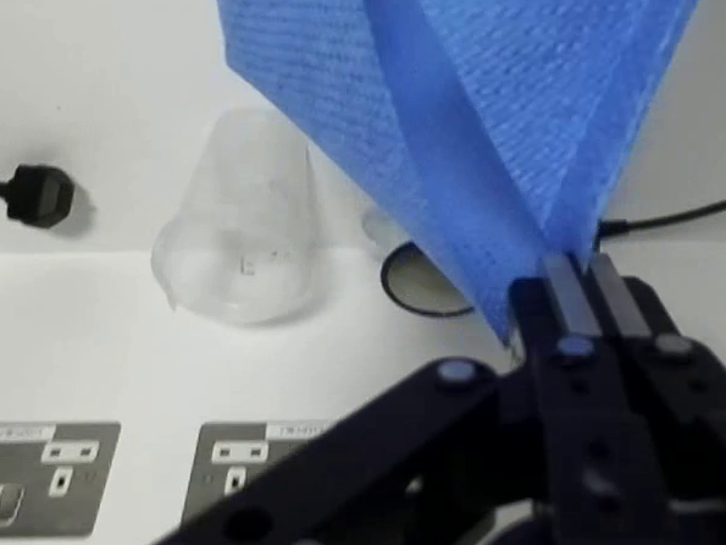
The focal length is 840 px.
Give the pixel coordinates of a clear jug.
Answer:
(249, 232)

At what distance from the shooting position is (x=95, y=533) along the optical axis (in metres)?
0.586

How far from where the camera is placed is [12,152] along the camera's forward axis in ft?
2.144

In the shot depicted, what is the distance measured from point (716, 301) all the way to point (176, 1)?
46.5 centimetres

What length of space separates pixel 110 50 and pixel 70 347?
243 millimetres

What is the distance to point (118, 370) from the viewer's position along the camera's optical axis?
2.184ft

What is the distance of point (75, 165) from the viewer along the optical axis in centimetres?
66.1

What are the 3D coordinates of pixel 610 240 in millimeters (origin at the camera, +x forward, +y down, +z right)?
(698, -28, 211)

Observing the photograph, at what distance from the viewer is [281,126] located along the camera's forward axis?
1.996 feet

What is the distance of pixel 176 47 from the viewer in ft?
1.875

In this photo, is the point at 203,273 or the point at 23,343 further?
the point at 23,343

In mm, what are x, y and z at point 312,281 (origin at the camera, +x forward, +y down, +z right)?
(697, 7, -40)

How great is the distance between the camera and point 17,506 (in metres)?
0.603

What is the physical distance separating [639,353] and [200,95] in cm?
51.8

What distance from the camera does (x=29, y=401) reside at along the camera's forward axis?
0.655 meters

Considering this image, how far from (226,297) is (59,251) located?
0.218 m

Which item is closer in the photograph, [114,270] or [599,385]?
[599,385]

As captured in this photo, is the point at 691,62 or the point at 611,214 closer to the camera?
the point at 691,62
